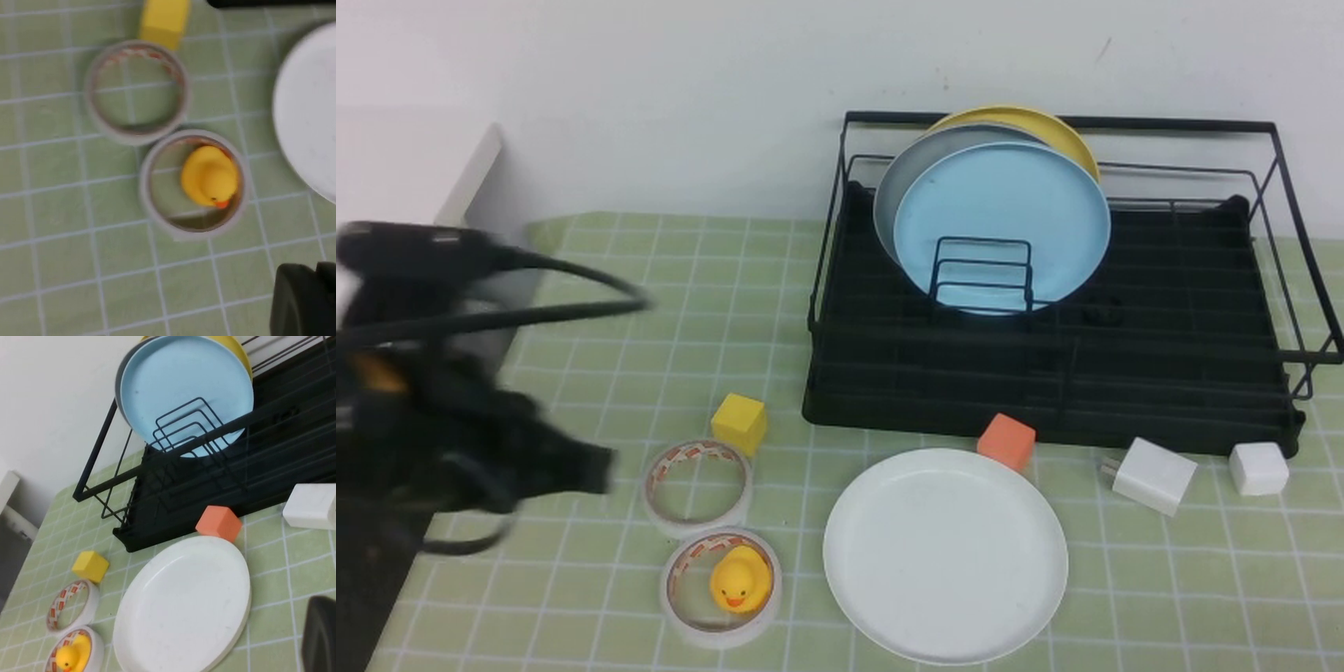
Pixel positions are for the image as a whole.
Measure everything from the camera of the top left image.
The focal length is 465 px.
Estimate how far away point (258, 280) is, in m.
0.393
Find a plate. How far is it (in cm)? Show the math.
Location: (334, 121)
Opposite edges: (326, 25), (326, 198)
Size in pixels = 198 - 25 = 173 px
Real size ~ 17.1 cm
Distance = focal length * real size / size in pixels = 465 * 17.1 / 173 = 46.0 cm
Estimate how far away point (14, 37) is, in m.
0.426
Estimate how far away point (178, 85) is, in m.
0.425
